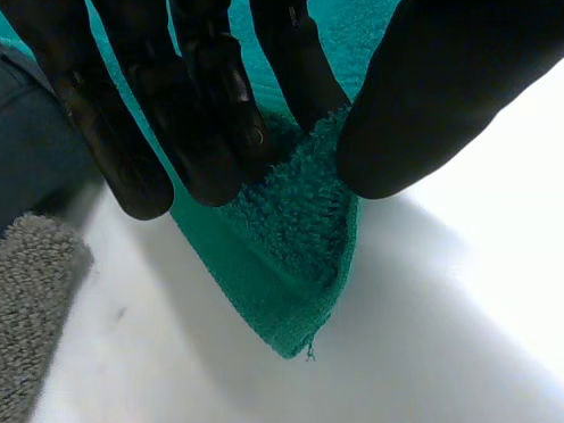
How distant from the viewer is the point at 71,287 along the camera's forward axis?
165 millimetres

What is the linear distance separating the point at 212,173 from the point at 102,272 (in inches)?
3.14

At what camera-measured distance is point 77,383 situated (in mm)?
144

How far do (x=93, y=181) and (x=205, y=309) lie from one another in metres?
0.09

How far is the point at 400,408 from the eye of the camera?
0.399 feet

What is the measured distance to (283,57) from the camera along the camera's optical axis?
0.14 metres

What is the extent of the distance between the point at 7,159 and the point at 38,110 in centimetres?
2.7

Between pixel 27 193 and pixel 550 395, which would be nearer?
pixel 550 395

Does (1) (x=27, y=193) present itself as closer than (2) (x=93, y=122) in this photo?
No

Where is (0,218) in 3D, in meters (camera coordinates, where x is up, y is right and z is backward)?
(-0.003, -0.098, -0.151)

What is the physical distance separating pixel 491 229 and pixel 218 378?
96 millimetres

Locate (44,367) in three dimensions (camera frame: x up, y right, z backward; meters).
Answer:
(-0.055, -0.083, -0.152)

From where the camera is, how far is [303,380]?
0.13 metres

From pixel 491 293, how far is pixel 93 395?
0.417 feet

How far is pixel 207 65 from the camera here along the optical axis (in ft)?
0.42

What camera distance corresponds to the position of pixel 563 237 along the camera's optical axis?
13.5 cm

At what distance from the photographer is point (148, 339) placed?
14.9 cm

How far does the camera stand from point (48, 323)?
15.6cm

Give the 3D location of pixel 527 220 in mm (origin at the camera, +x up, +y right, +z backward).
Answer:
(-3, 75, -139)

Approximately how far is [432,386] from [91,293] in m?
0.12
